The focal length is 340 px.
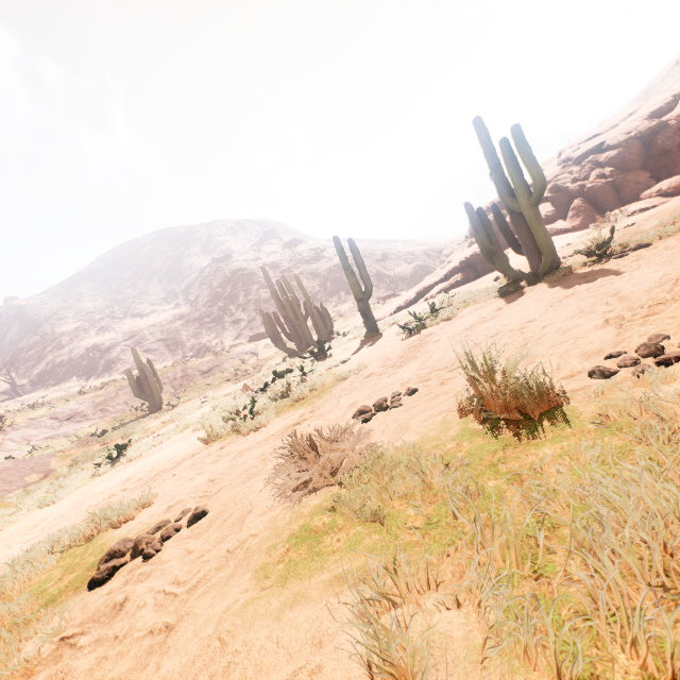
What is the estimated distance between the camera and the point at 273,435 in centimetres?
439

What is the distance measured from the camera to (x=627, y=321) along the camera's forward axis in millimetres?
2848

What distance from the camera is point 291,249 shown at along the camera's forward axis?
65562 millimetres

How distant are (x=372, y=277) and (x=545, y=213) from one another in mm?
32460

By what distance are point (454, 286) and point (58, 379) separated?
59092 mm

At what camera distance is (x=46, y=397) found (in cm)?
4069

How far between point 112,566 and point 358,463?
1967 mm

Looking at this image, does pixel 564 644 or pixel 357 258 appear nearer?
pixel 564 644

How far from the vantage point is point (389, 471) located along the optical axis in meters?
2.02

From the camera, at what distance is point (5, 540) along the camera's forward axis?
5.27 meters

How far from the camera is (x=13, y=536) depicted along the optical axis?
5422 millimetres

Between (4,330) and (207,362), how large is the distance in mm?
68245

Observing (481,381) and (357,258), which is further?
(357,258)

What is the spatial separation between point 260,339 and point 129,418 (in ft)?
51.2

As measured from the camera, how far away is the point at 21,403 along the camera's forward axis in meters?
41.1

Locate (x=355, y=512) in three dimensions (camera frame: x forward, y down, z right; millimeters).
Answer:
(1818, 923, 82)

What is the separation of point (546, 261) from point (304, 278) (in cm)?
4922

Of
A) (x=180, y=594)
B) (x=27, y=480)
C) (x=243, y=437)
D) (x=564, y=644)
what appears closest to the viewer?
(x=564, y=644)

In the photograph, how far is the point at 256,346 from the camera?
33375 mm

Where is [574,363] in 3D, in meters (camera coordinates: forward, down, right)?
(2.48, 0.17, 1.71)

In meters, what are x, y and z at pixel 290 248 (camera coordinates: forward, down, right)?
(66.56, -17.99, -9.67)

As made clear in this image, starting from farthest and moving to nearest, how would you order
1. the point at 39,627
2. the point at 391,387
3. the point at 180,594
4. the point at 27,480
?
the point at 27,480
the point at 391,387
the point at 39,627
the point at 180,594
